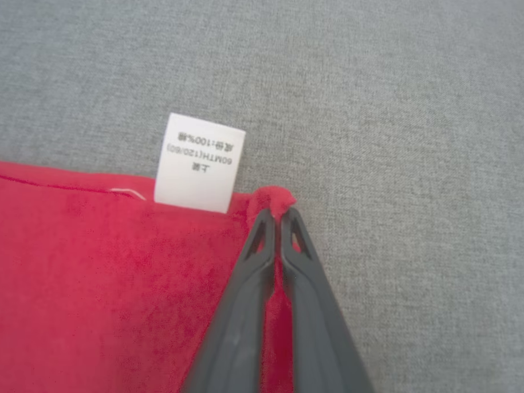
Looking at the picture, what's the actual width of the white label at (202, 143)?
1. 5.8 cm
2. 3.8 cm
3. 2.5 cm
3
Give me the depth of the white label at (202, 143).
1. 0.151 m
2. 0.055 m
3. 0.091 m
3
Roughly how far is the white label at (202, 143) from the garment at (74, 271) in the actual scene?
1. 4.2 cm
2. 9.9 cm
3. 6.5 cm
3
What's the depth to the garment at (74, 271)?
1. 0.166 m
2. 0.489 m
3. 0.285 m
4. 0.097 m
4
